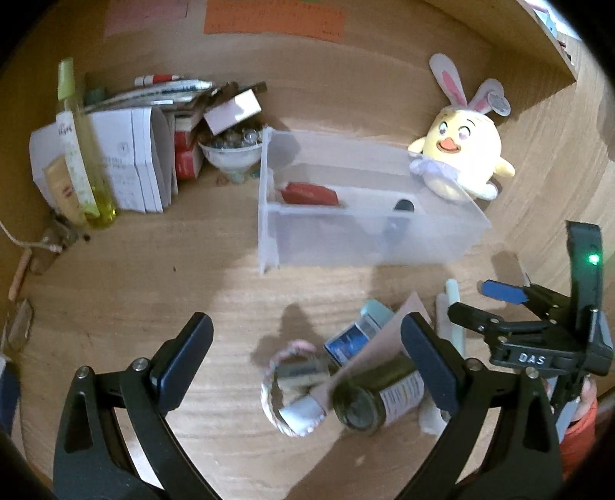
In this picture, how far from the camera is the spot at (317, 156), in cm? 30.0 cm
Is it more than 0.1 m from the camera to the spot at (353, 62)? yes
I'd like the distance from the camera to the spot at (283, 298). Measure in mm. 203 mm
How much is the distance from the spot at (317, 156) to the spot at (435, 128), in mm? 240 mm
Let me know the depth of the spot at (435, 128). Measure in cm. 34.1 cm
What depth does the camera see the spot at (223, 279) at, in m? 0.205 m
